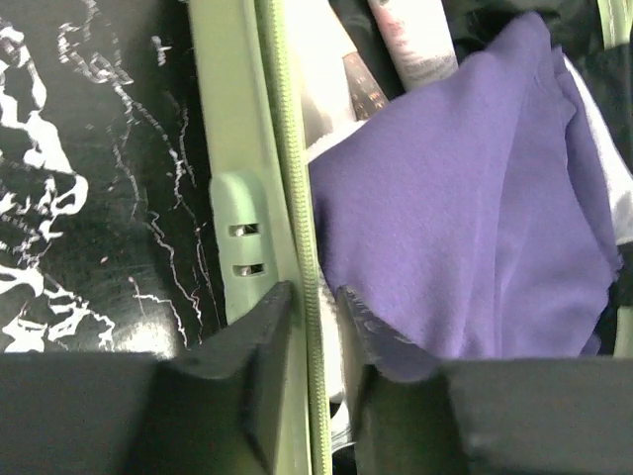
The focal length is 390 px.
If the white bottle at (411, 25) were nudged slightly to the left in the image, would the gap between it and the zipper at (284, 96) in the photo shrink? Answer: yes
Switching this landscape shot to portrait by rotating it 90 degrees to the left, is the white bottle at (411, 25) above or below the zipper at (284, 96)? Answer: above
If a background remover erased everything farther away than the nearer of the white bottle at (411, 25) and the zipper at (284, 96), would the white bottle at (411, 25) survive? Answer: no
